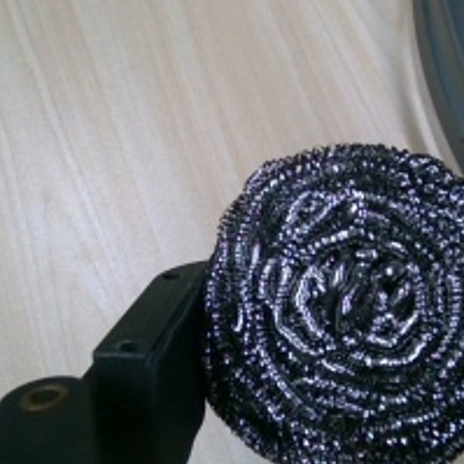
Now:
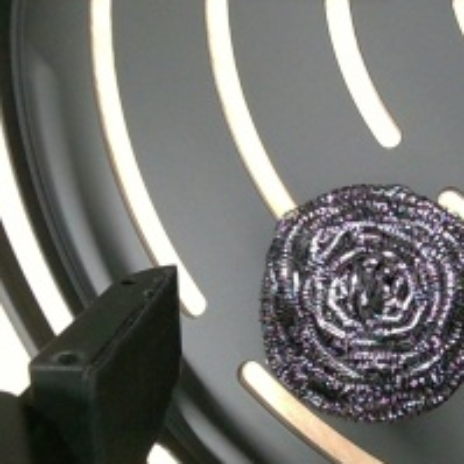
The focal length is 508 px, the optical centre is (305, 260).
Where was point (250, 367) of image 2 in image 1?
out of view
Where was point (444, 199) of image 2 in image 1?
out of view
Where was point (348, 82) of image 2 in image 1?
out of view
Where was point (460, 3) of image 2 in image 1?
out of view
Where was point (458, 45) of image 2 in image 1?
out of view
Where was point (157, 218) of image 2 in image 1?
out of view
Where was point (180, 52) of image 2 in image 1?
out of view
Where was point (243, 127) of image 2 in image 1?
out of view
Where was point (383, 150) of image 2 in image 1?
out of view
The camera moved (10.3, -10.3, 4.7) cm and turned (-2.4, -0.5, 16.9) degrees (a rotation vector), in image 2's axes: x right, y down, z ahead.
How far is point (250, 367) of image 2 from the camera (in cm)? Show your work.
Same point in image 1: out of view, so can't triangulate
Depth ≈ 15.4 cm
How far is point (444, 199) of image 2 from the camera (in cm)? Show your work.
Same point in image 1: out of view, so can't triangulate
Depth ≈ 15.4 cm
